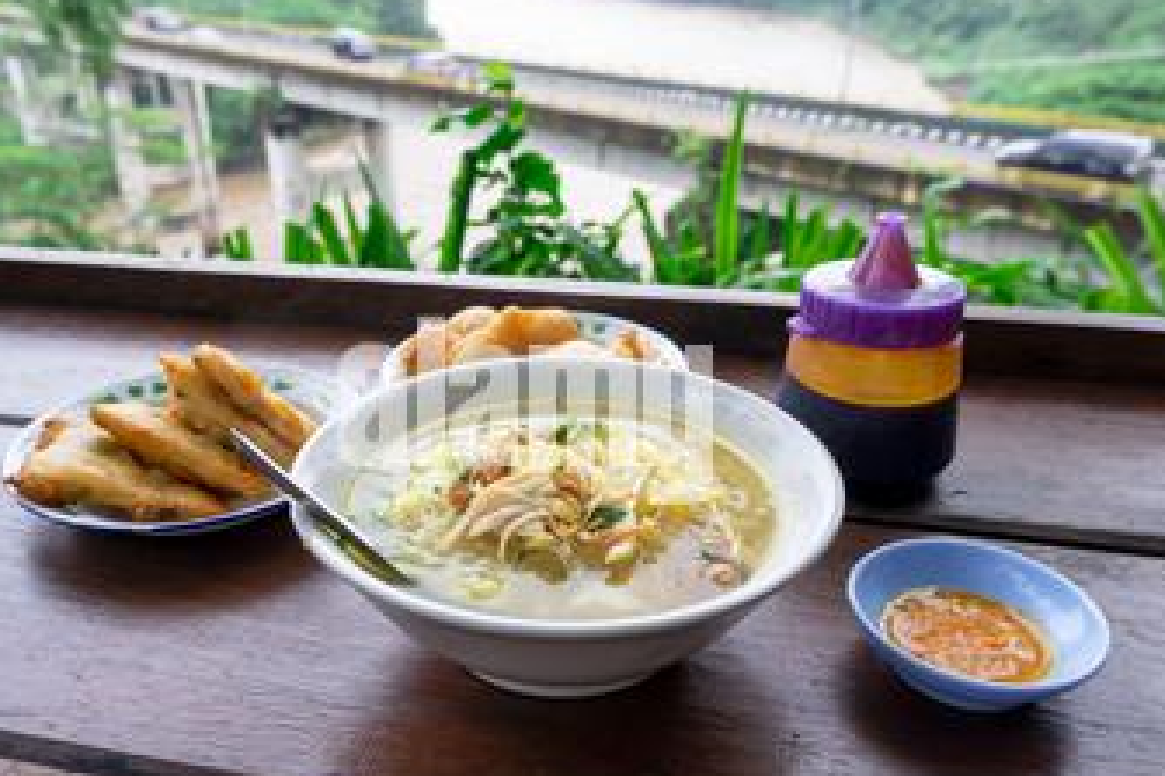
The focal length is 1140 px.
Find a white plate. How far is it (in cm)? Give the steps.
Pixel: (154, 391)
Opposite edges: (5, 488), (339, 401)
Size in the image = √((339 − 5)² + (488 − 401)²) = 345 px
True size ≈ 16.7 cm
Depth = focal length × true size / size in the image = 1140 × 16.7 / 345 = 55.2 cm
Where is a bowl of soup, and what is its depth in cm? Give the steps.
Pixel: (572, 513)
Opposite edges: (293, 513), (836, 520)
Size in the image = √((836 − 293)² + (520 − 513)²) = 543 px
True size ≈ 18.6 cm
Depth = focal length × true size / size in the image = 1140 × 18.6 / 543 = 39.0 cm
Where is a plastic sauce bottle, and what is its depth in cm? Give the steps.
Pixel: (878, 363)
Opposite edges: (878, 220), (885, 495)
Size in the image = √((885 − 878)² + (495 − 220)²) = 275 px
True size ≈ 11.3 cm
Depth = focal length × true size / size in the image = 1140 × 11.3 / 275 = 46.8 cm
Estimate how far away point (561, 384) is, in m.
0.46
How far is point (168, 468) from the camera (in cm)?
47.5
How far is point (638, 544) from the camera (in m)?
0.38
